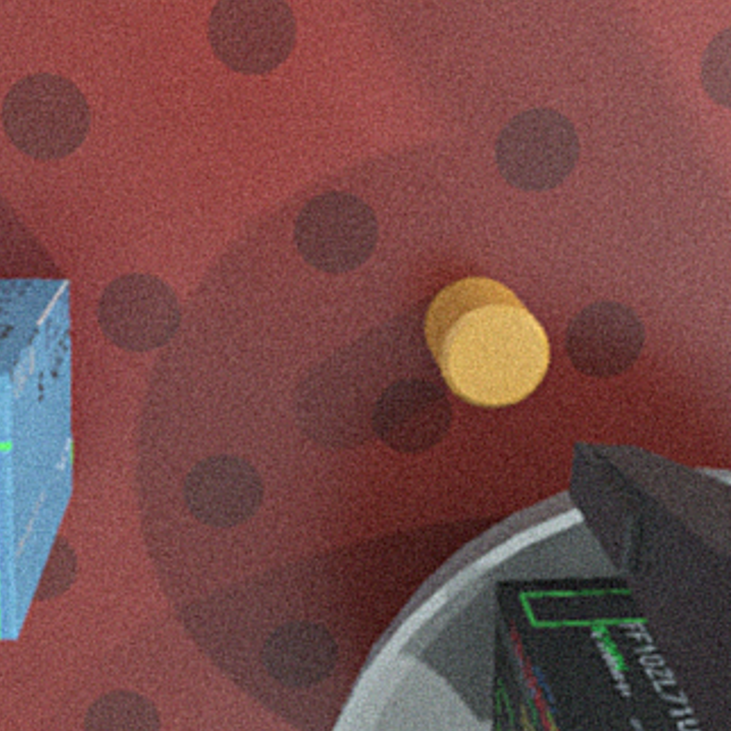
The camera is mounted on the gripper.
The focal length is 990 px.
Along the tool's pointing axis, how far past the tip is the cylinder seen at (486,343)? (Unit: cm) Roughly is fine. 11
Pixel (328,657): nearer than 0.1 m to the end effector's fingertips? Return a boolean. false
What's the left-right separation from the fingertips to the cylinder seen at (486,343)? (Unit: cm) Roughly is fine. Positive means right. 5
